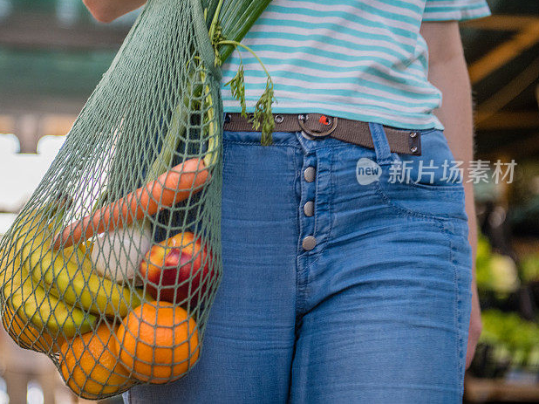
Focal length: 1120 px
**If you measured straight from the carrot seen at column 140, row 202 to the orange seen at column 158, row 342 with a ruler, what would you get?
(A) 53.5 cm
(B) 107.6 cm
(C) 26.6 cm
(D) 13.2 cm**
D

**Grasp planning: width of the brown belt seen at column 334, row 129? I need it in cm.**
2.0 cm

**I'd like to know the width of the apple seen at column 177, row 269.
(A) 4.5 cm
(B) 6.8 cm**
B

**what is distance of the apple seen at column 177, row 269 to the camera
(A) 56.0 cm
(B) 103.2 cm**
B

